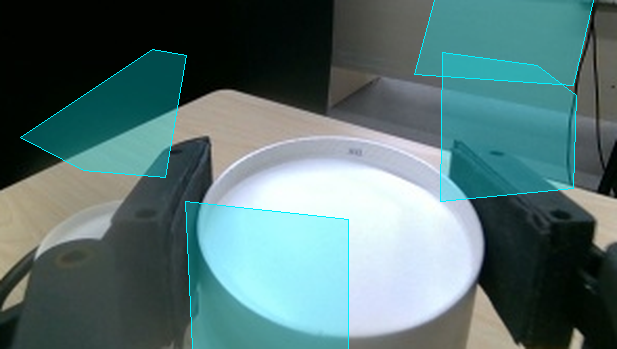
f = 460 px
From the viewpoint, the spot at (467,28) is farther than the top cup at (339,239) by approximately 138.4cm.
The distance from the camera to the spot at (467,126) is 162.3cm.
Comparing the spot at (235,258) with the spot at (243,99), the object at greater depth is the spot at (243,99).
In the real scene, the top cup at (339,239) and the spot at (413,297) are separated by 1.7cm, point to point.
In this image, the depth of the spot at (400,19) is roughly 158.7cm.
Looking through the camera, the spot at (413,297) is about 7.4cm away.
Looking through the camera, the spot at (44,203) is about 45.3cm away.
